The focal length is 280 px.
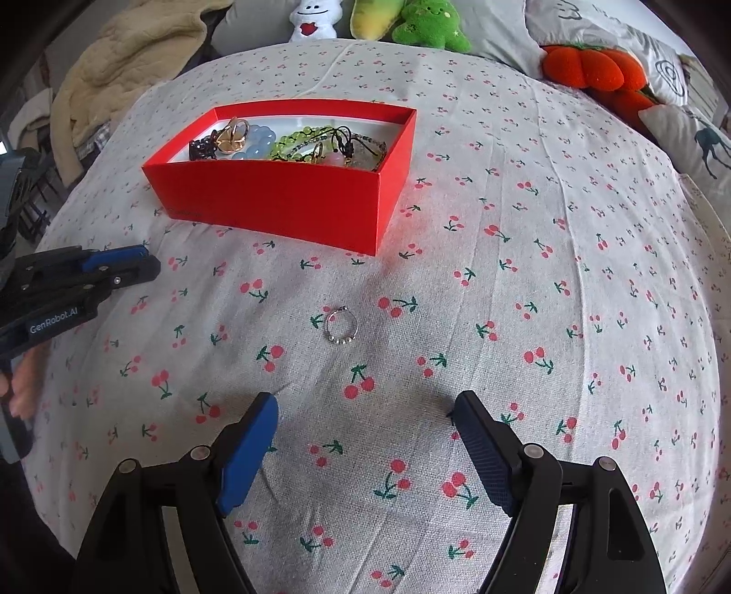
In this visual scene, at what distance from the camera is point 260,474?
0.326 feet

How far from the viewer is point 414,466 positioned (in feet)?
0.340

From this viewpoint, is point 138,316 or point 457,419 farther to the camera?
point 138,316

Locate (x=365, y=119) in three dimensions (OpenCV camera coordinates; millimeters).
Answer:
(-1, -141, 160)

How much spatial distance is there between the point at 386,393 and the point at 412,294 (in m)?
0.051

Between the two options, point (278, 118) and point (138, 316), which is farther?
point (278, 118)

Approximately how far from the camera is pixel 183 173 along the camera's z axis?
0.131 m

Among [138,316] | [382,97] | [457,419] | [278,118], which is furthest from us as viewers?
[382,97]

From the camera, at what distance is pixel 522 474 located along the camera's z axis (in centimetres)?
6.3

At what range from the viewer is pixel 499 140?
214 millimetres

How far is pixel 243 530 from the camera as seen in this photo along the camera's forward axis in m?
0.086

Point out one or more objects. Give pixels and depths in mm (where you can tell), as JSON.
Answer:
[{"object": "thin silver ring", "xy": [340, 326]}, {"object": "red box", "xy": [283, 205], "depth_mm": 140}]

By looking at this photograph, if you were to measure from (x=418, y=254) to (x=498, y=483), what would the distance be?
0.122 metres

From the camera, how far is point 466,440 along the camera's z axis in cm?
9.7

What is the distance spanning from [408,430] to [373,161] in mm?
141

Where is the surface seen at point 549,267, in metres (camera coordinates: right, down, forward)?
(0.116, -0.034, 0.150)

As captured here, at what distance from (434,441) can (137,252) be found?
22.1cm

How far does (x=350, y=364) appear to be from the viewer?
0.422 ft
